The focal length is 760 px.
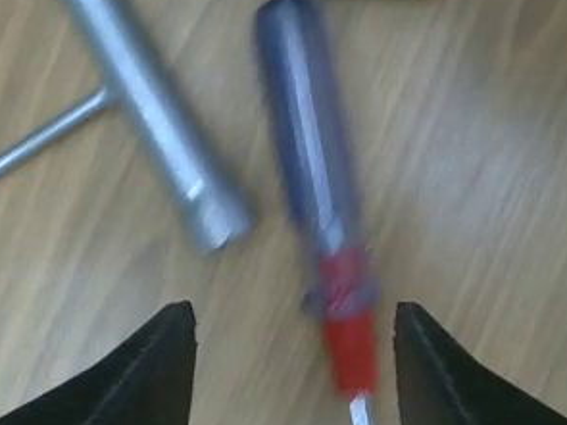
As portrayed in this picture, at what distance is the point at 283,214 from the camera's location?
8.12 inches

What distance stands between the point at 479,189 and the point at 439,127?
0.065 feet

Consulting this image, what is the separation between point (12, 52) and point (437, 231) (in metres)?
0.126

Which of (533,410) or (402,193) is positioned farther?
(402,193)

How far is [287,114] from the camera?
19.2 cm

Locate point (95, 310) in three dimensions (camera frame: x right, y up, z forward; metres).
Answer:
(-0.052, -0.027, 0.212)

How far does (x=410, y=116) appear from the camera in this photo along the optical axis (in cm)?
20.2

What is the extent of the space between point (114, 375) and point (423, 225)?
0.116 m

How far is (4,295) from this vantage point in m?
0.215

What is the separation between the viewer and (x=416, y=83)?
201mm

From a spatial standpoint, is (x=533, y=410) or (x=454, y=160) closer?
(x=533, y=410)

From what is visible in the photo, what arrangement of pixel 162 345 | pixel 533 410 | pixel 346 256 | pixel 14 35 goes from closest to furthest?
pixel 533 410 < pixel 162 345 < pixel 346 256 < pixel 14 35

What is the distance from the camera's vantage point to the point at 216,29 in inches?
8.11

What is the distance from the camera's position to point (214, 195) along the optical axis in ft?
0.639

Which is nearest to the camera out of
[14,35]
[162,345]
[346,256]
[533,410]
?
[533,410]

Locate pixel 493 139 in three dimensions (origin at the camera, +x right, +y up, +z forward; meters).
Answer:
(0.056, 0.020, 0.200)

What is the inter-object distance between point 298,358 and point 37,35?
11.4cm

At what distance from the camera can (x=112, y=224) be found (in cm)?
21.1

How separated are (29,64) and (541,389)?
0.545ft

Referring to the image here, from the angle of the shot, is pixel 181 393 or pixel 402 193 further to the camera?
pixel 402 193

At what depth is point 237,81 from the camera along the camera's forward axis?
8.11 inches

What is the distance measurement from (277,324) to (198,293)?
23mm

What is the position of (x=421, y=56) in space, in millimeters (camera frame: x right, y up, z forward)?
(37, 42, 201)
